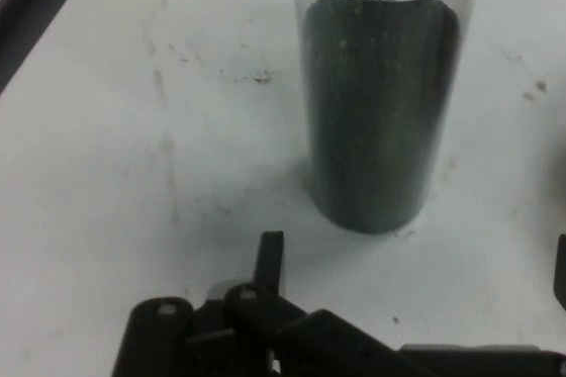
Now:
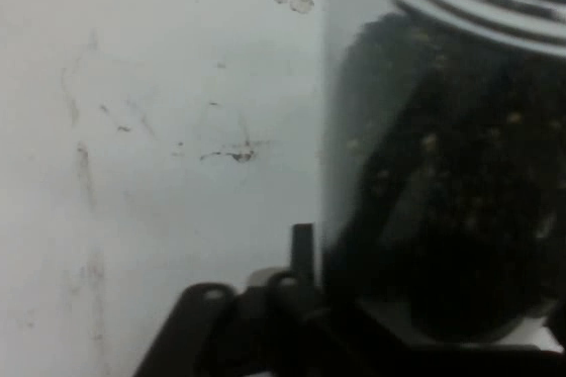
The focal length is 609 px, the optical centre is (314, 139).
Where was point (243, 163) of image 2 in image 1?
[262, 84]
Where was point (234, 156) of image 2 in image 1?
[257, 80]
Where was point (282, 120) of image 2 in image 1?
[290, 58]
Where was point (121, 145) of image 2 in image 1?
[183, 70]
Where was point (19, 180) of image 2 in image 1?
[118, 90]
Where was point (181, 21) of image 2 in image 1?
out of view
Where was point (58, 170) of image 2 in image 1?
[142, 85]
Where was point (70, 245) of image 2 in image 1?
[151, 129]
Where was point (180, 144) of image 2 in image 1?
[221, 71]
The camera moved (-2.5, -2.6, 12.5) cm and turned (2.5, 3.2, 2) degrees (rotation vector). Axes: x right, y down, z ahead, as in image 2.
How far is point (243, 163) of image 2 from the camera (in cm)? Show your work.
Match in image 1: (262, 84)
Lens distortion: small
Without the rotation = (262, 84) rotated by (-2.5, -3.2, -2) degrees = (226, 113)
Parallax in y = 113 - 163 = -50 px
Pixels from centre = 113 - 139 = -26 px
Depth = (focal length * move down - pixels from centre * move ahead) / parallax = (609 * (-2.6) - (-26) * 12.5) / (-50) = (-1583.4 - (-325)) / (-50) = -1258.4 / (-50) = 25.2 cm
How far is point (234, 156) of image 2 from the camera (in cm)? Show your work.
Match in image 1: (257, 80)
Lens distortion: small
Without the rotation = (257, 80) rotated by (-2.5, -3.2, -2) degrees = (221, 109)
Parallax in y = 109 - 156 = -47 px
Pixels from centre = 109 - 139 = -30 px
Depth = (focal length * move down - pixels from centre * move ahead) / parallax = (609 * (-2.6) - (-30) * 12.5) / (-47) = (-1583.4 - (-375)) / (-47) = -1208.4 / (-47) = 25.7 cm
